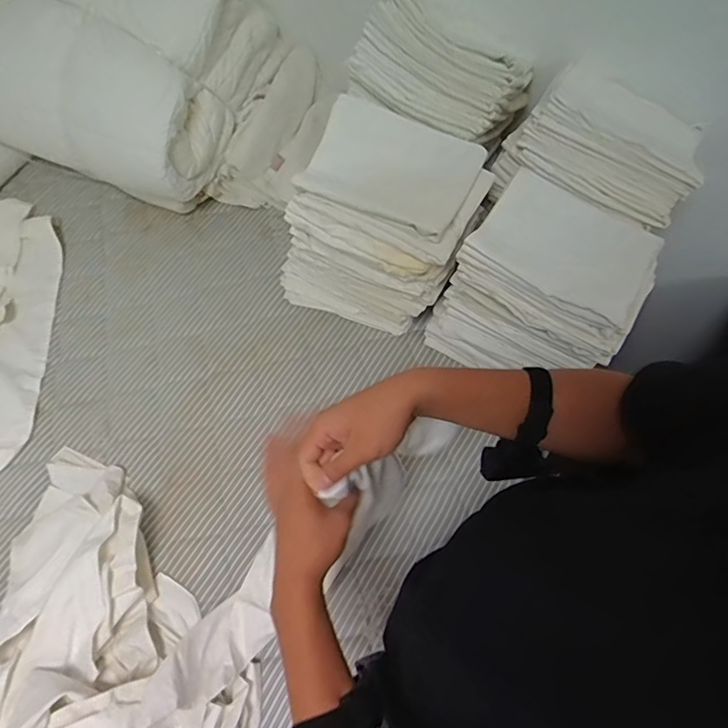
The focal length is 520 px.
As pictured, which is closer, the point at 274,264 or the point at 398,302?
the point at 398,302

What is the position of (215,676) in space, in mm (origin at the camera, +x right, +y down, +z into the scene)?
(-213, 448, 737)

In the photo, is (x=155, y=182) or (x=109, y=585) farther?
(x=155, y=182)

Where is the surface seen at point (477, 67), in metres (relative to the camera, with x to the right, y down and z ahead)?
(0.173, -0.453, 0.789)

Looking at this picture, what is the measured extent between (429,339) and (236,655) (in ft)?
2.065

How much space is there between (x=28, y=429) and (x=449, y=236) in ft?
2.769

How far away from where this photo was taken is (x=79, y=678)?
2.380 feet

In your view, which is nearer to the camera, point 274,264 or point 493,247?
point 493,247

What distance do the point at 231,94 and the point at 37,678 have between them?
3.530 feet

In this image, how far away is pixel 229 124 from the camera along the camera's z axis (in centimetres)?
109.9

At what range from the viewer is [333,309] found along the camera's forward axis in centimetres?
105.7

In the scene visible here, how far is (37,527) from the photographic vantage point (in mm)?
832

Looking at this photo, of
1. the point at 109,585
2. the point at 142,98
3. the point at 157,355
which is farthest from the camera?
the point at 157,355

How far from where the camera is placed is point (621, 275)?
768mm

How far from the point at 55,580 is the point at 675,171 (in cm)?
111.9

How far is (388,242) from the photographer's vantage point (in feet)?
2.712

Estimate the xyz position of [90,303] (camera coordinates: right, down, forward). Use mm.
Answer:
(-583, -129, 1098)

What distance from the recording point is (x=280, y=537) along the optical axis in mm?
519

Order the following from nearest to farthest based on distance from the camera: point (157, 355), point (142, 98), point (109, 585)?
point (109, 585)
point (142, 98)
point (157, 355)

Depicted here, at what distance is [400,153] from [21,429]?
0.852 m

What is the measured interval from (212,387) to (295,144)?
0.565m

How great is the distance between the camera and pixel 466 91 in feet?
2.692

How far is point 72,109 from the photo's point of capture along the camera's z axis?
0.931 metres
